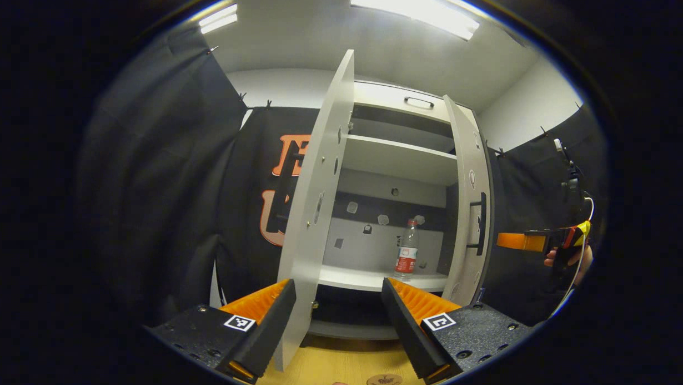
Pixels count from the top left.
camera-nearest of the spot at pixel [445, 109] and the spot at pixel [259, 96] = the spot at pixel [445, 109]
camera range to the spot at pixel [371, 314] = 55.4 centimetres
farther of the spot at pixel [413, 251] and the spot at pixel [335, 134] = the spot at pixel [413, 251]
which nearer the spot at pixel [402, 196] vs the spot at pixel [415, 80] = the spot at pixel [402, 196]
